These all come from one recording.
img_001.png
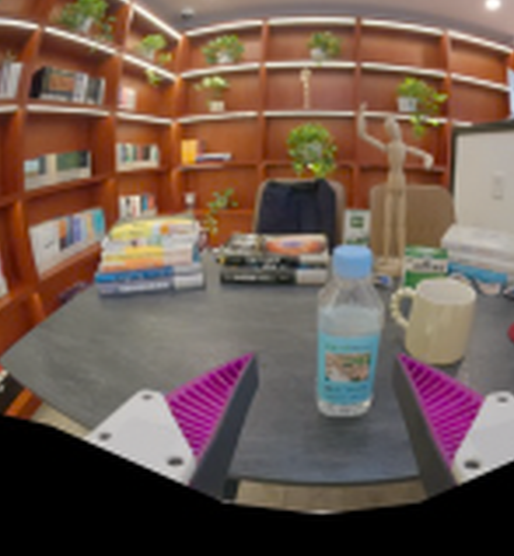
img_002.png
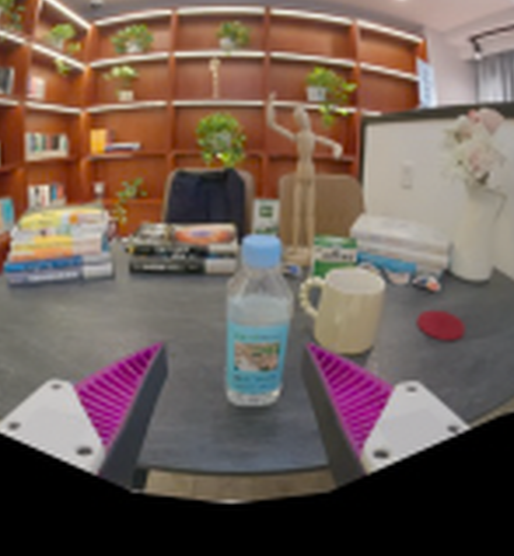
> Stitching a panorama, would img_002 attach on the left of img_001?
No.
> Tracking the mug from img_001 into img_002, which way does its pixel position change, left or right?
Left.
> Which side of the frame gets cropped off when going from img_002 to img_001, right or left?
Right.
